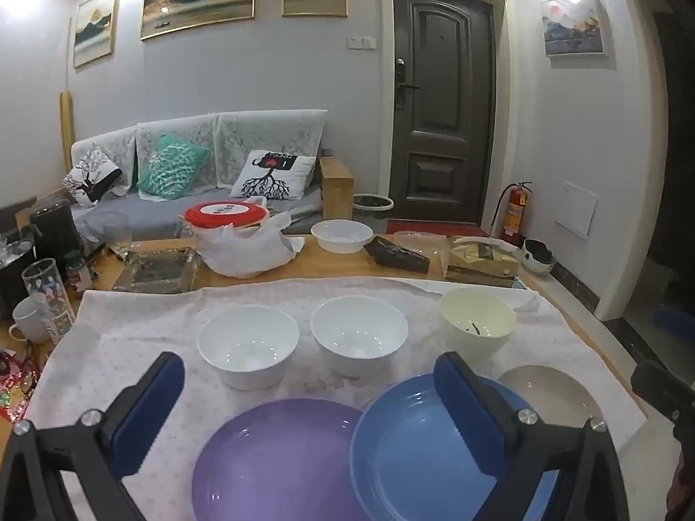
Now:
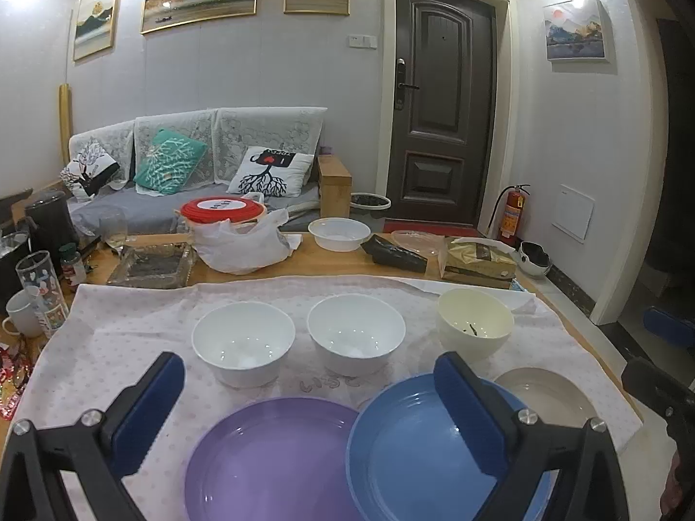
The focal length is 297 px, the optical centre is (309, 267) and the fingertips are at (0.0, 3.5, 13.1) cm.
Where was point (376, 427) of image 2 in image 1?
[380, 427]
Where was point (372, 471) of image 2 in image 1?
[376, 471]
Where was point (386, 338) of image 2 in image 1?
[389, 338]
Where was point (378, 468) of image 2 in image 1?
[382, 467]
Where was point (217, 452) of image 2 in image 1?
[224, 453]
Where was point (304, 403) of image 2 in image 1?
[309, 404]
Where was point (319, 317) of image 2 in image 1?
[323, 319]
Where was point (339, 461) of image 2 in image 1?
[343, 461]
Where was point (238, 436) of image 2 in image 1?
[244, 437]
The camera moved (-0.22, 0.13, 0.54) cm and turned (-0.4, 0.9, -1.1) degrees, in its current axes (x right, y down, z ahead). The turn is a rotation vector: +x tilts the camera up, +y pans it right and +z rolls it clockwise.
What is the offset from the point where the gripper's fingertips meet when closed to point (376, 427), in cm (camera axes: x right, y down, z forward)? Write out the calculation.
Match in image 1: (380, 427)
Lens distortion: too large to triangulate
Depth ≈ 24.1 cm
Right of the camera ≈ 6.2 cm
Down from the camera ≈ 14.9 cm
Offset = (right, down, depth) − fingertips = (6.2, 14.9, 24.1) − (0.0, 3.5, 13.1) = (6.2, 11.4, 11.0) cm
Is that point where the fingertips would close? no
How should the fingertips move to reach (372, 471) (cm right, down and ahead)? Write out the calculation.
Match in image 1: (376, 471)
Lens distortion: too large to triangulate
Depth ≈ 21.4 cm
Right of the camera ≈ 5.6 cm
Down from the camera ≈ 18.2 cm
Offset = (right, down, depth) − fingertips = (5.6, 18.2, 21.4) − (0.0, 3.5, 13.1) = (5.6, 14.7, 8.3) cm
Is that point where the fingertips would close? no
